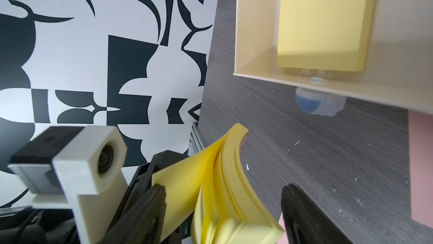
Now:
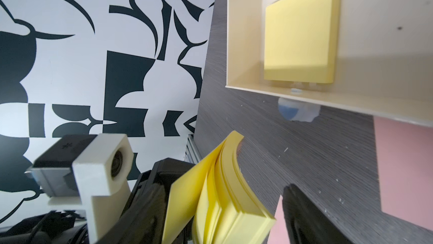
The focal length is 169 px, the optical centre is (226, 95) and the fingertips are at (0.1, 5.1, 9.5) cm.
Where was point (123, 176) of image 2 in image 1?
[114, 172]
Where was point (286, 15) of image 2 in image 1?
out of view
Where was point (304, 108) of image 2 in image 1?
[327, 100]
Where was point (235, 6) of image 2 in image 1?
out of view
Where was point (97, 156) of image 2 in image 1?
[80, 152]
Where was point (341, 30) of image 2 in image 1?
[378, 8]
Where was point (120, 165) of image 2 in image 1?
[110, 159]
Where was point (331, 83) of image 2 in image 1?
[360, 72]
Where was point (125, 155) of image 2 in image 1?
[116, 148]
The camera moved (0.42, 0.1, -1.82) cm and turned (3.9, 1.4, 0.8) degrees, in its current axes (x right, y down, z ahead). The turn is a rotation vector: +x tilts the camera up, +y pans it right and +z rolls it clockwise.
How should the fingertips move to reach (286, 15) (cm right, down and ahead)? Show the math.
Same point in image 1: out of view, so can't triangulate
Estimated depth ≈ 16.1 cm
Right of the camera ≈ 5.8 cm
Down from the camera ≈ -7.1 cm
From the fingertips = (right, down, depth) − fingertips = (5.8, -7.1, 16.1) − (0.1, 5.1, 9.5) = (5.7, -12.2, 6.6) cm
Is that point where the fingertips would close? no
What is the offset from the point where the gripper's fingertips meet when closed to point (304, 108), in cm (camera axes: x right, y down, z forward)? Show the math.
Same point in image 1: (327, 100)
Lens distortion: small
Corrected for the turn = (327, 100) rotated by (-3.9, -1.4, -0.8) degrees = (322, 110)
Shift in x = 322 − 304 = 18 px
Pixels from centre = 322 − 226 = 96 px
Depth = (focal length × move right − pixels from centre × move ahead) ÷ shift = (169 × 0.42 − 96 × (-1.82)) ÷ 18 = (70.98 − (-174.72)) ÷ 18 = 245.7 ÷ 18 = 13.6 cm
Right of the camera = (x − centre x) × depth ÷ focal length = (304 − 226) × 13.6 ÷ 169 = 6.3 cm
Down from the camera = (y − centre y) × depth ÷ focal length = (108 − 95) × 13.6 ÷ 169 = 1.0 cm
From the fingertips = (right, down, depth) − fingertips = (6.3, 1.0, 13.6) − (0.1, 5.1, 9.5) = (6.2, -4.1, 4.1) cm
Is that point where the fingertips would close? no
